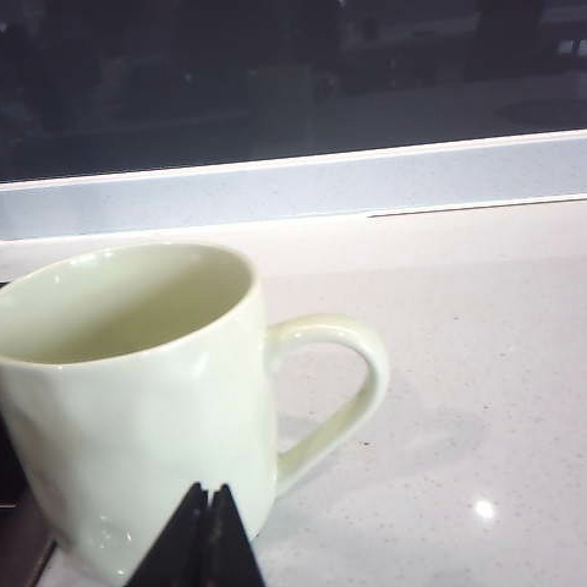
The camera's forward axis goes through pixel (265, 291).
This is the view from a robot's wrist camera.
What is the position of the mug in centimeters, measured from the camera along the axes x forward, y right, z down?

[13.8, -3.4, 1.7]

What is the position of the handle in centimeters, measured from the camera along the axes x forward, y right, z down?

[16.8, 2.2, 1.1]

